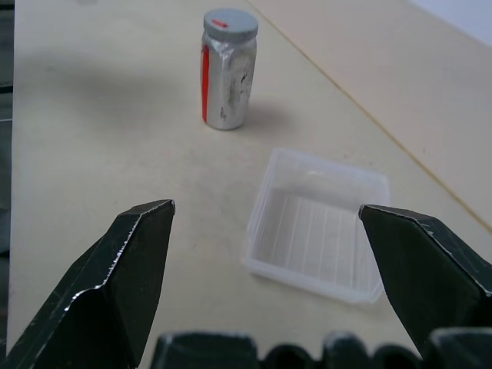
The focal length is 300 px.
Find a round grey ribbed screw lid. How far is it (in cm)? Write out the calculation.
Position in the image: (226, 24)
Opposite edges: (204, 25), (257, 25)
Apparent size = 257 - 204 = 53 px
Actual size ≈ 5.0 cm
Distance = focal length * actual size / apparent size = 300 * 5.0 / 53 = 28.3 cm
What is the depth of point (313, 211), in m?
0.291
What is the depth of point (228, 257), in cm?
25.2
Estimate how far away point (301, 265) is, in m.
0.250
